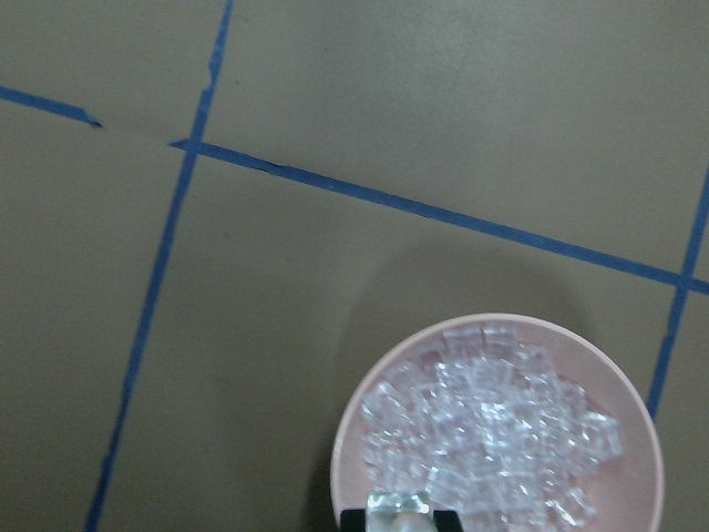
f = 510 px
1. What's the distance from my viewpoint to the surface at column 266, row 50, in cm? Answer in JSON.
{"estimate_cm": 40.7}
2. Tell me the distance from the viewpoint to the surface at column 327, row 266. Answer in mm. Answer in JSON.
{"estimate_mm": 408}
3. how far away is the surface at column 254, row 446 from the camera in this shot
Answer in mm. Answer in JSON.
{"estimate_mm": 407}
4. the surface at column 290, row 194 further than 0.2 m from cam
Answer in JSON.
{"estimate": true}
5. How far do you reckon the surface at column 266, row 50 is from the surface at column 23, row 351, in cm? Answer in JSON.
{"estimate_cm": 30.9}
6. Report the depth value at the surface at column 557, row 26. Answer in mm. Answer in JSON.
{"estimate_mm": 408}
